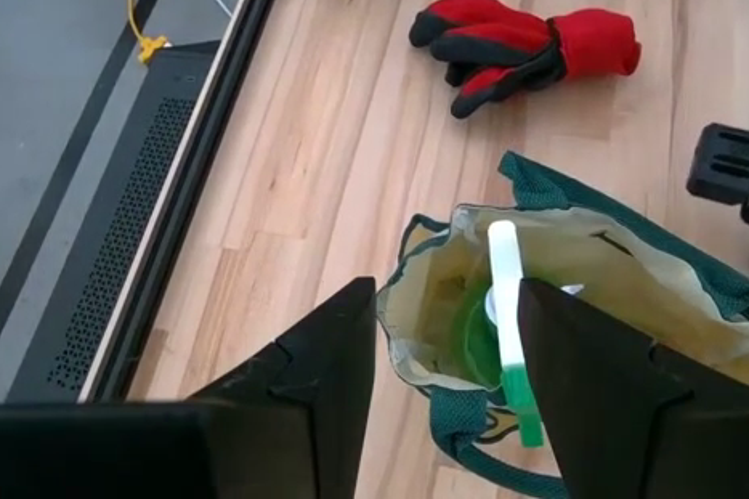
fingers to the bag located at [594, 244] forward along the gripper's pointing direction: 13.4 centimeters
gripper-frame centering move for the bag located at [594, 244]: right: 8.1 centimeters; down: 4.3 centimeters
